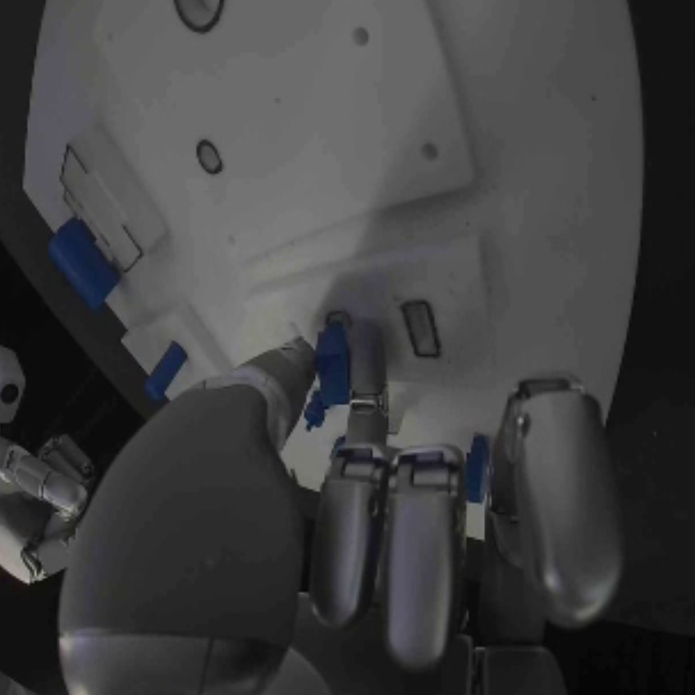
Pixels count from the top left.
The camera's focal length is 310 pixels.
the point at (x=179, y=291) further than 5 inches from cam yes
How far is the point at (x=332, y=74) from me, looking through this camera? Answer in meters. I'd say 0.079 meters.
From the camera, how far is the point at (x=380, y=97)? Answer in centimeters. That's 7.9 centimeters.
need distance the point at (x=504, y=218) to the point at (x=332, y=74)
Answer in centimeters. About 6.2 centimeters.
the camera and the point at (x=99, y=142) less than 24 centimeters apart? yes
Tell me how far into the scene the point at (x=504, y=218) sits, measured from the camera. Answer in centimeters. Around 9.2 centimeters.
